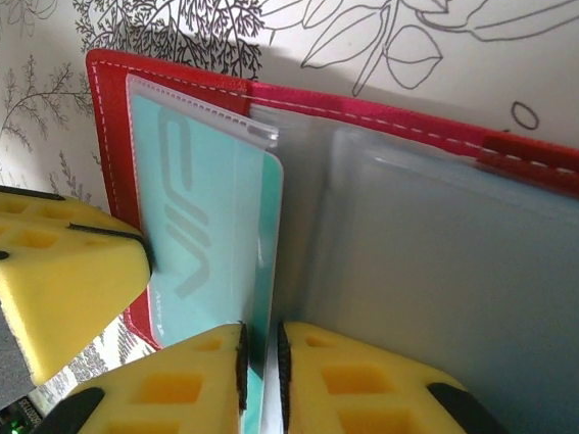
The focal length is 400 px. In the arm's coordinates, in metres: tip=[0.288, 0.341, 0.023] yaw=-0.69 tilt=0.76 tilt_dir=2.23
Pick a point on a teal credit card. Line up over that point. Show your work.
Teal credit card: at (208, 178)
Spot straight below the gripper: (263, 340)
Offset right in the image ~ -0.012 m
Offset up in the image ~ 0.038 m
Image right, in the arm's axes = (cos(yaw), sin(yaw)) = (cos(-0.69), sin(-0.69)) = (0.771, -0.637)
Image up, in the arm's axes = (-sin(yaw), cos(yaw)) = (0.637, 0.771)
Move = offset right * image right + offset up * image up = -0.012 * (0.771, -0.637) + 0.038 * (0.637, 0.771) = (0.015, 0.037) m
New position = tip + move = (0.288, 0.341) + (0.015, 0.037) = (0.303, 0.378) m
Distance to move = sqrt(0.015**2 + 0.037**2) = 0.040 m
Lined up before the move (within 0.02 m)? 0.040 >= 0.02, so no
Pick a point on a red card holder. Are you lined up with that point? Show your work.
Red card holder: at (548, 165)
Spot straight below the gripper: (263, 340)
Offset right in the image ~ 0.047 m
Offset up in the image ~ 0.048 m
Image right, in the arm's axes = (cos(yaw), sin(yaw)) = (cos(-0.69), sin(-0.69)) = (0.771, -0.637)
Image up, in the arm's axes = (-sin(yaw), cos(yaw)) = (0.637, 0.771)
Move = offset right * image right + offset up * image up = 0.047 * (0.771, -0.637) + 0.048 * (0.637, 0.771) = (0.067, 0.007) m
New position = tip + move = (0.288, 0.341) + (0.067, 0.007) = (0.355, 0.348) m
Distance to move = sqrt(0.067**2 + 0.007**2) = 0.067 m
Lined up (within 0.02 m)? 0.067 >= 0.02, so no
